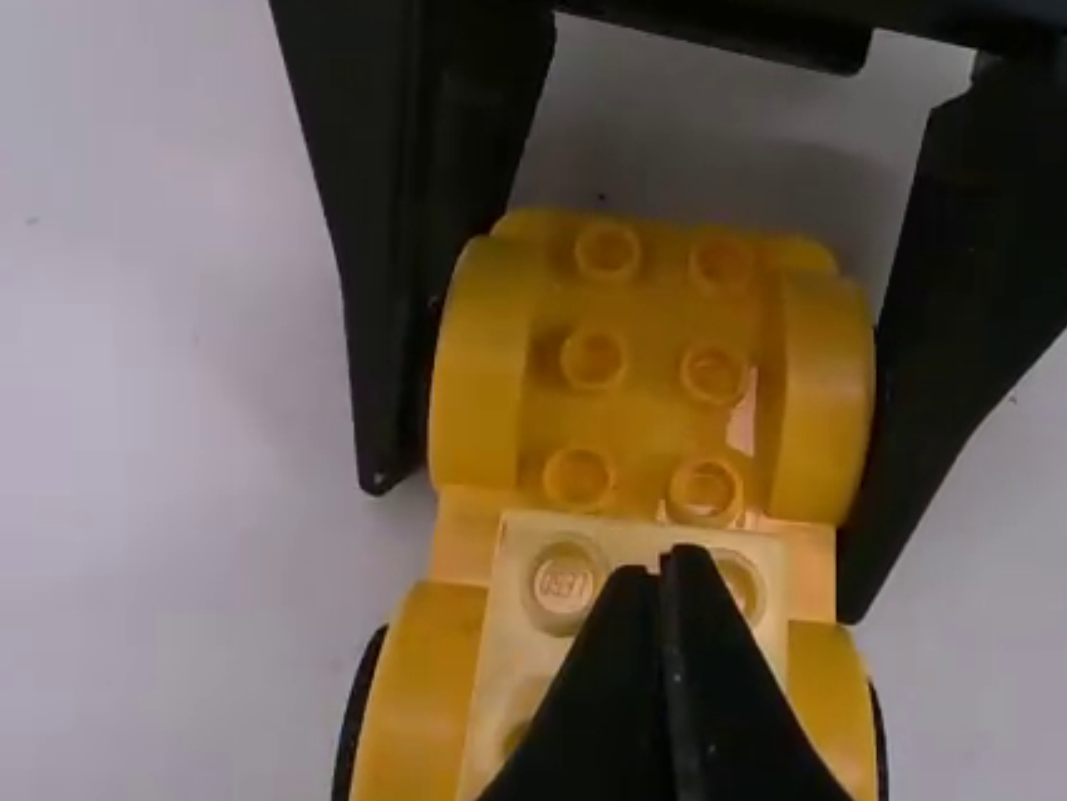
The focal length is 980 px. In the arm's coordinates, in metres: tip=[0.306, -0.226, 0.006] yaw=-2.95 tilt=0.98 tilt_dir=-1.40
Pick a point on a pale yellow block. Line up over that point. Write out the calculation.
Pale yellow block: at (561, 581)
Spot straight below the gripper: (654, 674)
Gap right in the image: about -0.010 m
Gap up in the image: about 0.004 m
Image right, in the arm's axes = (cos(yaw), sin(yaw)) = (cos(-2.95), sin(-2.95)) = (-0.982, -0.190)
Image up, in the arm's axes = (-sin(yaw), cos(yaw)) = (0.190, -0.982)
Move = gap right * image right + gap up * image up = -0.010 * (-0.982, -0.190) + 0.004 * (0.190, -0.982) = (0.011, -0.002) m
Goal = tip + move = (0.306, -0.226) + (0.011, -0.002) = (0.317, -0.228) m
Length of the move = sqrt(0.011^2 + (-0.002)^2) = 0.011 m
Lined up before the move (within 0.02 m)? 0.011 < 0.02, so yes
